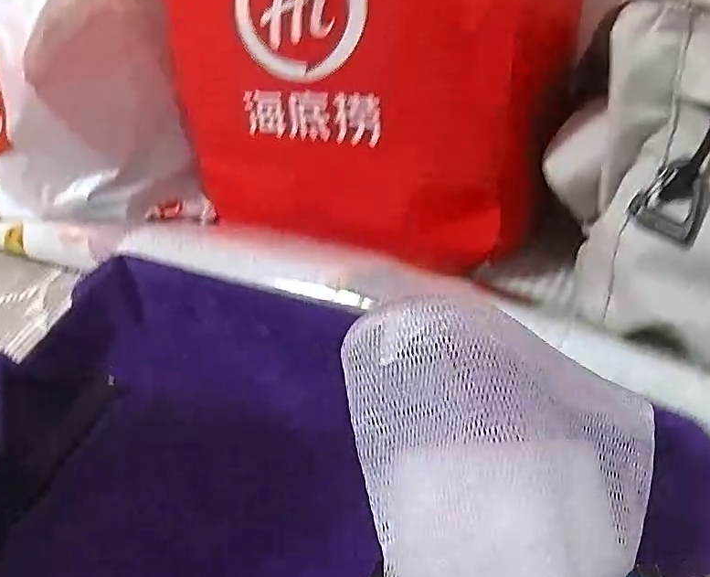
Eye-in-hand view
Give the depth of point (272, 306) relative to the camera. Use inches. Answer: 10.9
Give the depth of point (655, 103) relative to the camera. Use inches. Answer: 8.7
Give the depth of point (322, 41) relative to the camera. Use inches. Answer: 10.9
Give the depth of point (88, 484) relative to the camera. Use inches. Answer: 9.6
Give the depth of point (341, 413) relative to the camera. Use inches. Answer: 9.9
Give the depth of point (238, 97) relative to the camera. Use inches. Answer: 13.0
